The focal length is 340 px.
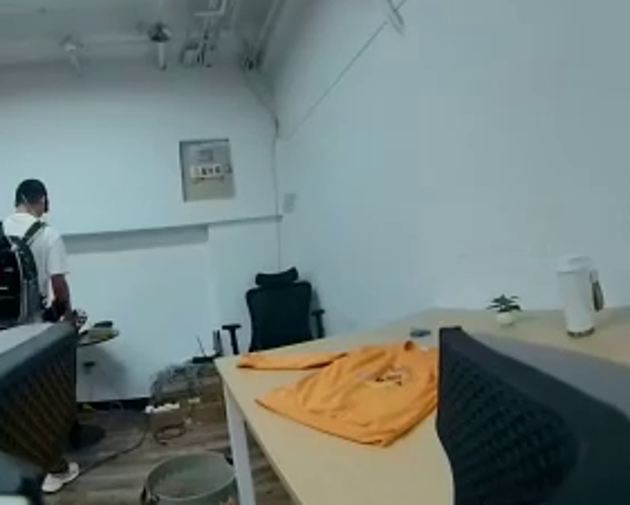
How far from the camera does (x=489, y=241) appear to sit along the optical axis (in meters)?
1.289

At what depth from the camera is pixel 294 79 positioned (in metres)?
2.451

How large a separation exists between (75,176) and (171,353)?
166.3 centimetres

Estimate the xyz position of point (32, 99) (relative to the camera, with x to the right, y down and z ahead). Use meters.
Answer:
(-2.429, -1.223, 2.091)

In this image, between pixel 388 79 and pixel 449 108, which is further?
pixel 388 79

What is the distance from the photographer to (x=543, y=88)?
939 mm

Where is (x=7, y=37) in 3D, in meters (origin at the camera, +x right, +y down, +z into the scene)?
(-2.556, -1.705, 1.729)

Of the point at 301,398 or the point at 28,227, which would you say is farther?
the point at 28,227

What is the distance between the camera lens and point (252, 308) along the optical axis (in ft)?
8.632

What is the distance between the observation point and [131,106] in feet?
8.074

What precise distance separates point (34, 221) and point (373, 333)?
168.1cm

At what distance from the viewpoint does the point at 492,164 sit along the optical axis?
3.937 feet

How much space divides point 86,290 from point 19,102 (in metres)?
1.784

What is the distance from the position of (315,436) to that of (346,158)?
171.9 cm

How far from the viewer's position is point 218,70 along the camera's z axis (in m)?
2.802

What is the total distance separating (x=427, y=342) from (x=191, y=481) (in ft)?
4.090

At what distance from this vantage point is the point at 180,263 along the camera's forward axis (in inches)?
105.42

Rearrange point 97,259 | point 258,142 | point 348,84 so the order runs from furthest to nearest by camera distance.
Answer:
point 258,142
point 97,259
point 348,84

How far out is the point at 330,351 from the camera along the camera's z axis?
1.198 metres

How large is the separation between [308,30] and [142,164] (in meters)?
1.729

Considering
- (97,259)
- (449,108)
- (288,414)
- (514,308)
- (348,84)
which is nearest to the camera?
(288,414)

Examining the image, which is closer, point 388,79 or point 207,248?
point 388,79

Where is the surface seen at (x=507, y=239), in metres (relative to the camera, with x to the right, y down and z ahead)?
(0.698, -0.024, 1.212)
